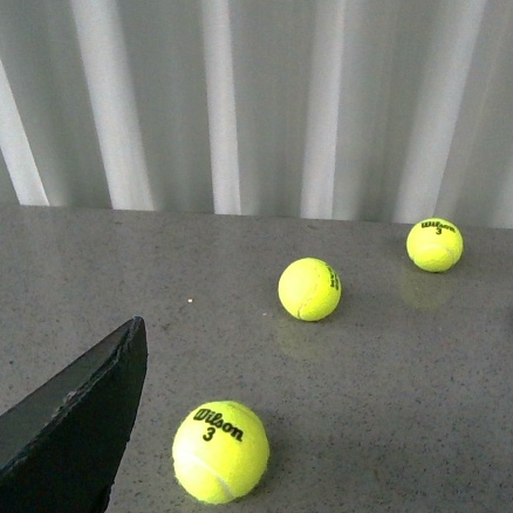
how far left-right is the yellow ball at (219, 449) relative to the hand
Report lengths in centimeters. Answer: 5.6 cm to the left
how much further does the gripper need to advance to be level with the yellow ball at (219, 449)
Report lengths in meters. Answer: 0.122 m
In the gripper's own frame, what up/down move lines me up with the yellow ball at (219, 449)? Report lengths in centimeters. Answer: 20.7 cm down
